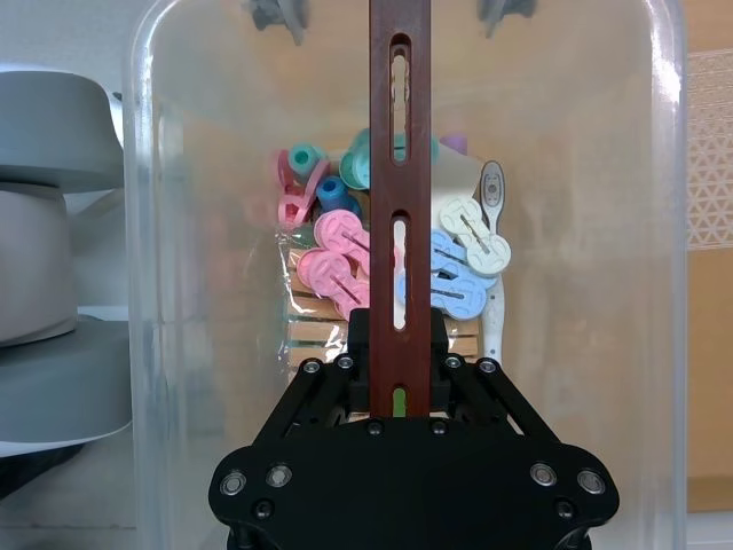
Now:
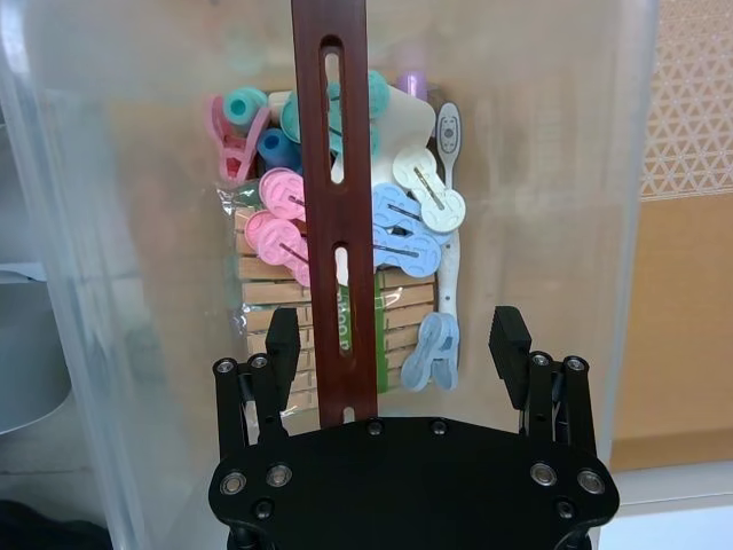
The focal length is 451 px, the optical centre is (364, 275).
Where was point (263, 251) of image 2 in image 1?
[314, 280]
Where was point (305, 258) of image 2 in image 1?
[350, 291]
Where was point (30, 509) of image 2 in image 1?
out of view
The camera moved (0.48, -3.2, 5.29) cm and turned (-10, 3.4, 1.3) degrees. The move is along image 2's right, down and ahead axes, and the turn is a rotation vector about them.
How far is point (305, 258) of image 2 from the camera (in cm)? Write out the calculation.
Match in image 1: (350, 291)
Lens distortion: small
With the camera's turn undone = (350, 291) rotated by (10, -3.4, -1.3) degrees = (322, 212)
Disparity in y = 212 - 258 = -46 px
Pixels from centre = 212 - 275 = -63 px
Depth = (focal length × move down - pixels from centre × move ahead) / disparity = (451 × (-3.2) - (-63) × 5.29) / (-46) = (-1443.2 - (-333.27)) / (-46) = -1109.93 / (-46) = 24.1 cm
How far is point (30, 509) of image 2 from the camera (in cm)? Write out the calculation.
Match in image 1: out of view, so can't triangulate
Estimated depth ≈ 94.2 cm
